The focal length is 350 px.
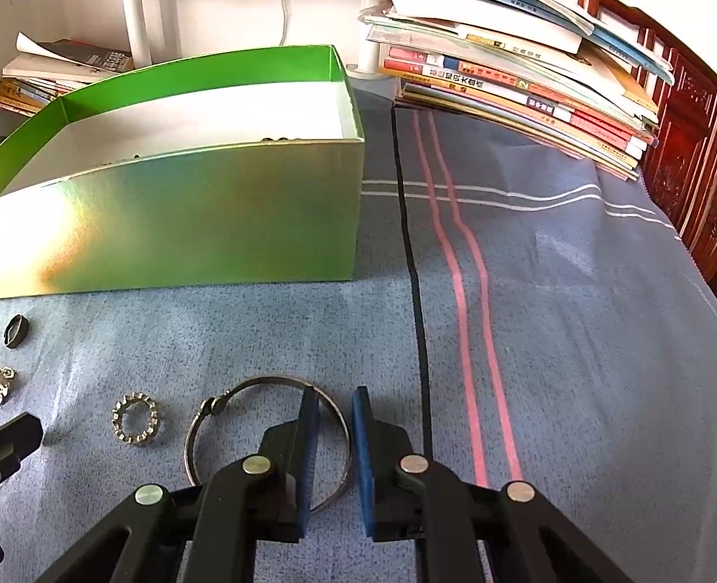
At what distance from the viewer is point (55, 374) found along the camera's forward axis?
12.1 centimetres

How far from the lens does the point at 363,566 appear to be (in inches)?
3.55

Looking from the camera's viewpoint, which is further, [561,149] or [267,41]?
[267,41]

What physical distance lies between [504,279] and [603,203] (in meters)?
0.147

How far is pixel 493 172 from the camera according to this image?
249 millimetres

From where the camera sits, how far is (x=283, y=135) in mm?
270

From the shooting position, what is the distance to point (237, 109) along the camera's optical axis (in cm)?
27.2

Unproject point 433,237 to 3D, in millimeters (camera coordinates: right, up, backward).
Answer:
(43, 31, -196)

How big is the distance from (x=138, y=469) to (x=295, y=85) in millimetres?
301

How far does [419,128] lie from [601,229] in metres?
0.176

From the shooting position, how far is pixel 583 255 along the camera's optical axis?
196 mm

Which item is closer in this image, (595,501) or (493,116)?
(595,501)

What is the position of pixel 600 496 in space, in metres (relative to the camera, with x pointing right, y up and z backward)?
(0.109, -0.087, -0.105)

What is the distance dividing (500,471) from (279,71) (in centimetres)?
32.0

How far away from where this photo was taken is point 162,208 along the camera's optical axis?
12.1 cm

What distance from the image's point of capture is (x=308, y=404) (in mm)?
110

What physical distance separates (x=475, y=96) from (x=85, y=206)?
35.0cm

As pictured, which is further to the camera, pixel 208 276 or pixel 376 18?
pixel 376 18

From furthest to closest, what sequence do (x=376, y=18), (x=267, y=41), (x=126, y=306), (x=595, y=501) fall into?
1. (x=267, y=41)
2. (x=376, y=18)
3. (x=126, y=306)
4. (x=595, y=501)

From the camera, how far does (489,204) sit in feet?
0.741

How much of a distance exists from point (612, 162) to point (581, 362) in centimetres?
28.4

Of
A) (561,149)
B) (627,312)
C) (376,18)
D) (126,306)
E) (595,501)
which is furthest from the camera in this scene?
(561,149)

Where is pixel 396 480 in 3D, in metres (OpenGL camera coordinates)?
(0.010, -0.044, -0.073)
